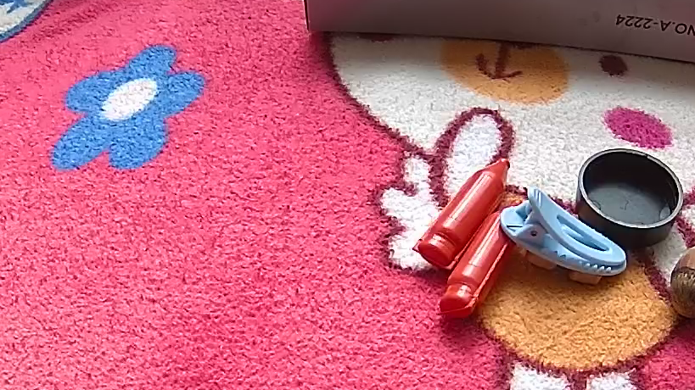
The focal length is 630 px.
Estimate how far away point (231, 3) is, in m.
0.276
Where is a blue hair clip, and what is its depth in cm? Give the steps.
Location: (557, 240)
Endpoints: (510, 208), (607, 276)
Size in pixels = √((607 − 510)² + (276 − 208)²) = 118 px
Actual size ≈ 3.4 cm
Distance = focal length × actual size / size in pixels = 630 × 3.4 / 118 = 18.2 cm
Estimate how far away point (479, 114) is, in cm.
22.3
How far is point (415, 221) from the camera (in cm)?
19.1
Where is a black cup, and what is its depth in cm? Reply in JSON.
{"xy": [628, 190], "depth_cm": 19.6}
